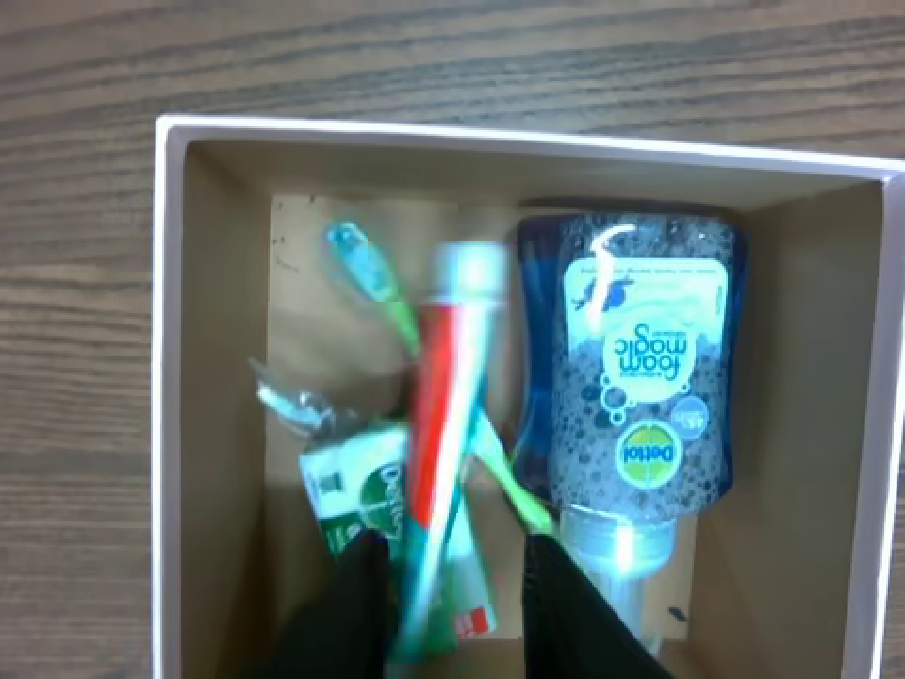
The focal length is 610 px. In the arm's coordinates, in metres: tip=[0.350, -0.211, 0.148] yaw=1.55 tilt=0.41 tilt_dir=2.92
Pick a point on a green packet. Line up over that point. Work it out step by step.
Green packet: pixel (349, 495)
Where the gripper would land: (428, 427)
Error right in the picture ≈ -0.027 m
Error up in the picture ≈ -0.027 m
Picture right, in the arm's axes = (cos(yaw), sin(yaw)) = (cos(1.55), sin(1.55)) = (0.021, 1.000)
Picture up, in the arm's axes = (-sin(yaw), cos(yaw)) = (-1.000, 0.021)
Move = error right · picture right + error up · picture up = -0.027 · (0.021, 1.000) + (-0.027) · (-1.000, 0.021) = (0.026, -0.028) m
Target = tip + move = (0.350, -0.211) + (0.026, -0.028) = (0.376, -0.239) m
Distance to move = √(0.026² + (-0.028)²) = 0.038 m
Already lined up (within 0.02 m)? 0.038 ≥ 0.02, so no
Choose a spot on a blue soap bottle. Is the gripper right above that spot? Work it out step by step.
Blue soap bottle: pixel (628, 378)
Where the gripper would land: (428, 427)
Error right in the picture ≈ 0.066 m
Error up in the picture ≈ 0.016 m
Picture right, in the arm's axes = (cos(yaw), sin(yaw)) = (cos(1.55), sin(1.55)) = (0.021, 1.000)
Picture up, in the arm's axes = (-sin(yaw), cos(yaw)) = (-1.000, 0.021)
Move = error right · picture right + error up · picture up = 0.066 · (0.021, 1.000) + 0.016 · (-1.000, 0.021) = (-0.015, 0.066) m
Target = tip + move = (0.350, -0.211) + (-0.015, 0.066) = (0.335, -0.145) m
Distance to move = √((-0.015)² + 0.066²) = 0.068 m
Lined up (within 0.02 m)? 0.068 ≥ 0.02, so no
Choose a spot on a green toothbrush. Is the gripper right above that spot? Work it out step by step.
Green toothbrush: pixel (359, 264)
Where the gripper would land: (428, 427)
Error right in the picture ≈ -0.027 m
Error up in the picture ≈ 0.054 m
Picture right, in the arm's axes = (cos(yaw), sin(yaw)) = (cos(1.55), sin(1.55)) = (0.021, 1.000)
Picture up, in the arm's axes = (-sin(yaw), cos(yaw)) = (-1.000, 0.021)
Move = error right · picture right + error up · picture up = -0.027 · (0.021, 1.000) + 0.054 · (-1.000, 0.021) = (-0.055, -0.026) m
Target = tip + move = (0.350, -0.211) + (-0.055, -0.026) = (0.295, -0.237) m
Distance to move = √((-0.055)² + (-0.026)²) = 0.061 m
Lined up (within 0.02 m)? 0.061 ≥ 0.02, so no
